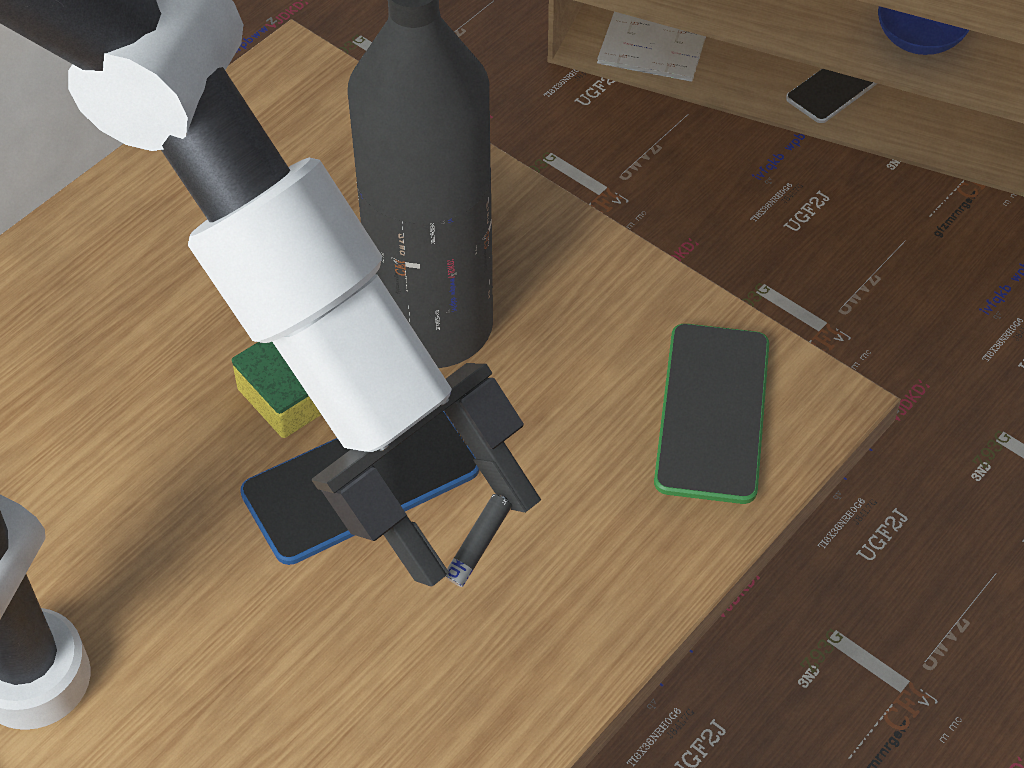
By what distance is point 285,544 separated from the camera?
1.188 m

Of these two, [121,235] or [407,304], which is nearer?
[407,304]

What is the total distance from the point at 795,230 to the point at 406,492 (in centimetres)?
138.1

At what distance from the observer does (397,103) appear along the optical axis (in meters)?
1.088

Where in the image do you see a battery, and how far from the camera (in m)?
[478,539], 0.819 m

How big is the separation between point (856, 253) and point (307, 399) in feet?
4.527

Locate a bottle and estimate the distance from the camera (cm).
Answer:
(427,176), 112.4 cm

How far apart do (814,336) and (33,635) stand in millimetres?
1486

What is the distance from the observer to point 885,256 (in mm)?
2455

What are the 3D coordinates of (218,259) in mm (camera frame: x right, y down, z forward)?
(-123, -52, 760)

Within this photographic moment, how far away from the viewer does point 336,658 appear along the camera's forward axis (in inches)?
45.20

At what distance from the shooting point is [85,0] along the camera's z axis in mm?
709

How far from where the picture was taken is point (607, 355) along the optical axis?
50.80 inches

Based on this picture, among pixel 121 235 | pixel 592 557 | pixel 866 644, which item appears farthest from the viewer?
pixel 866 644

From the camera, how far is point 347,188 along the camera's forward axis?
138.6 cm

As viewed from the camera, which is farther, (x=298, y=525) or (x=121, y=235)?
(x=121, y=235)

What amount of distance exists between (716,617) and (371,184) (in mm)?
361

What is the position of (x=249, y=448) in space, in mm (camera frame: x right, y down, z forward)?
(-180, 44, 1243)

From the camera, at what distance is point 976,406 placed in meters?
2.307
